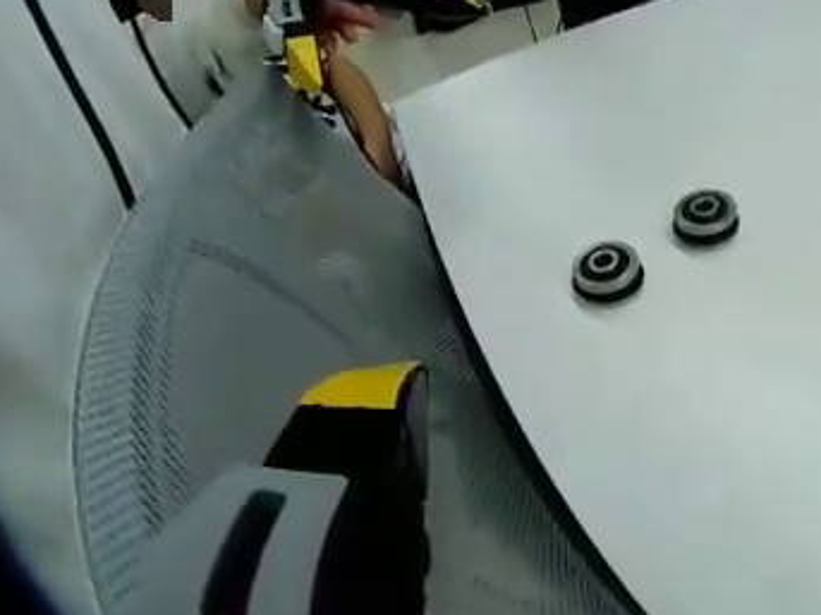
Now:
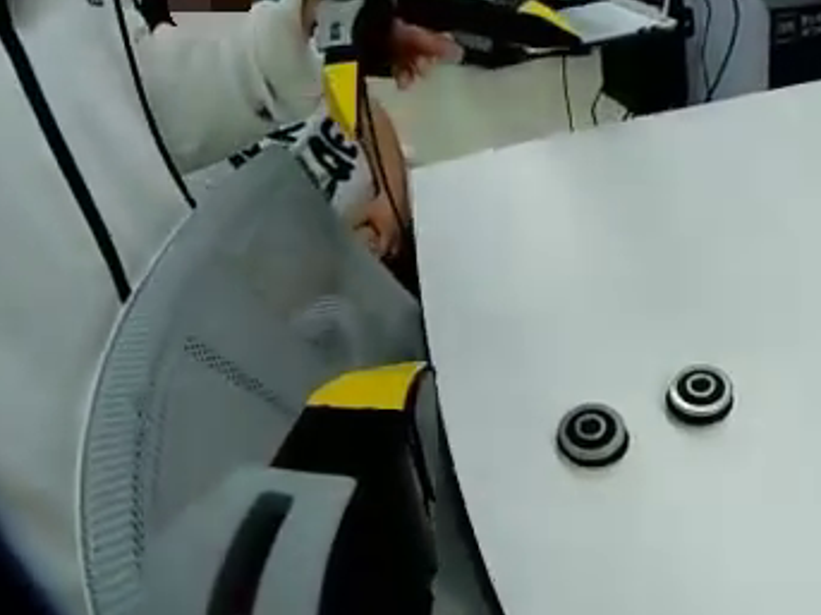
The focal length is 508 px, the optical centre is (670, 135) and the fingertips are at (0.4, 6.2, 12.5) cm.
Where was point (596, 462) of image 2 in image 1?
[612, 295]
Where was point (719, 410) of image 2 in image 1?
[725, 227]
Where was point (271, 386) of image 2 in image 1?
[280, 278]
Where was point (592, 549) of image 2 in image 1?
[621, 382]
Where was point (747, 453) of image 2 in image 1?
[761, 265]
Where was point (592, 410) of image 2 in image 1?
[603, 246]
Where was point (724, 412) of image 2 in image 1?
[731, 230]
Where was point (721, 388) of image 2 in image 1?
[725, 207]
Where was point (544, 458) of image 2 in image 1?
[559, 300]
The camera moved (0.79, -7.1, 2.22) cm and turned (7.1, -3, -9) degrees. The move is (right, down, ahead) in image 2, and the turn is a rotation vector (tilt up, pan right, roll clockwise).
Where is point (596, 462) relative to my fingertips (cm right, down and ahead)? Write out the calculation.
Match in image 1: (612, 295)
Lens distortion: too large to triangulate
Depth by eye ≈ 25.6 cm
Right of the camera ≈ -4.4 cm
Down from the camera ≈ 19.5 cm
Offset = (right, down, depth) − fingertips = (-4.4, 19.5, 25.6) − (0.4, 6.2, 12.5) = (-4.8, 13.3, 13.1) cm
Is that point where the fingertips would close? no
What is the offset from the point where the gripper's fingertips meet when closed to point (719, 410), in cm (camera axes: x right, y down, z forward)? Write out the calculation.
Match in image 1: (725, 227)
Lens distortion: too large to triangulate
Depth by eye ≈ 28.7 cm
Right of the camera ≈ 3.1 cm
Down from the camera ≈ 17.4 cm
Offset = (right, down, depth) − fingertips = (3.1, 17.4, 28.7) − (0.4, 6.2, 12.5) = (2.7, 11.2, 16.2) cm
Is that point where the fingertips would close? no
